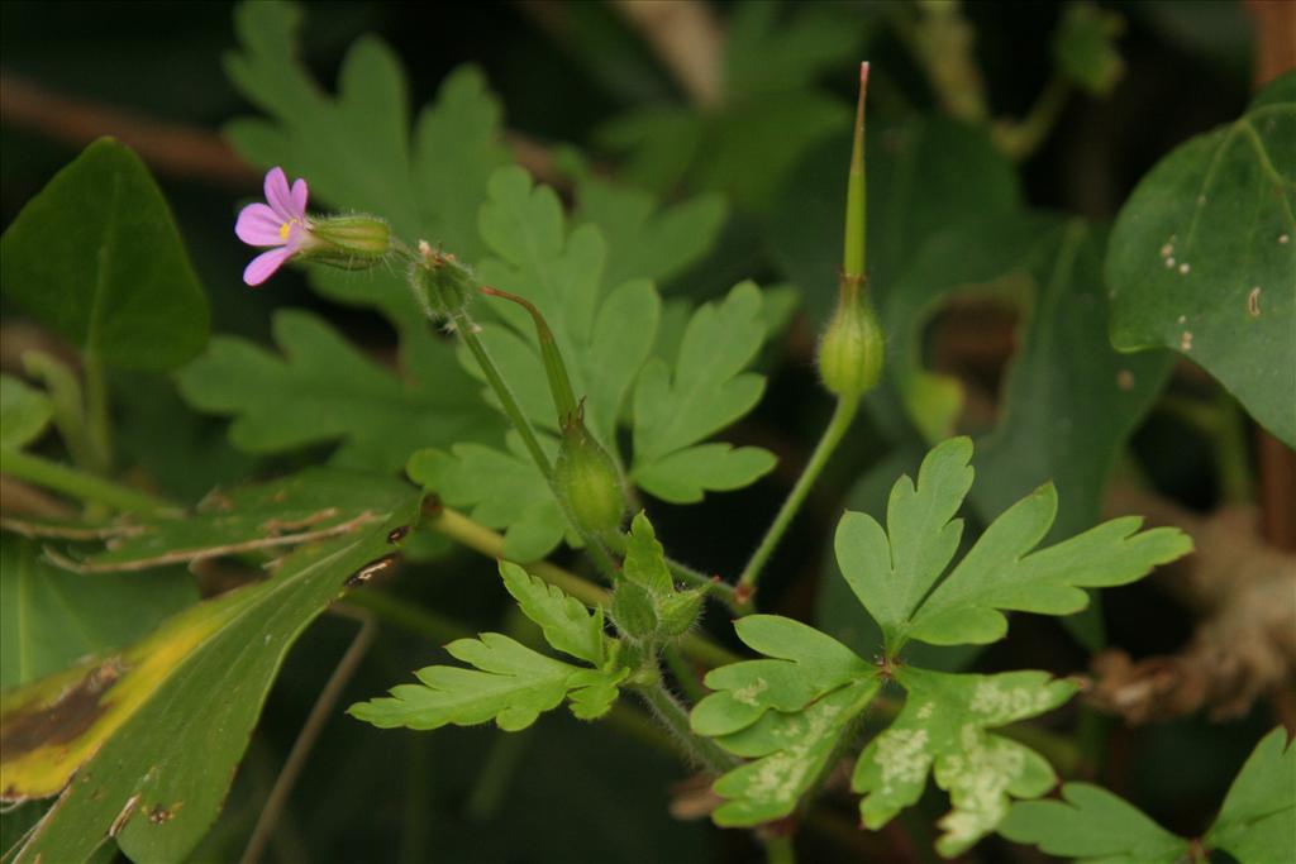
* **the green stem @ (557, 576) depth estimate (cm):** 13.2
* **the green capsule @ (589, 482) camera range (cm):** 12.1
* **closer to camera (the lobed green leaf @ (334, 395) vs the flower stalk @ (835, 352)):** flower stalk
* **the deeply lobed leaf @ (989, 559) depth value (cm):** 11.5
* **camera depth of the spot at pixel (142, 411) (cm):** 18.7
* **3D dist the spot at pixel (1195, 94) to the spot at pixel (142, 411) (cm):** 11.0
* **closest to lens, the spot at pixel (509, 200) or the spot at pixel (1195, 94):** spot at pixel (509, 200)
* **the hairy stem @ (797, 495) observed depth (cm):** 12.6
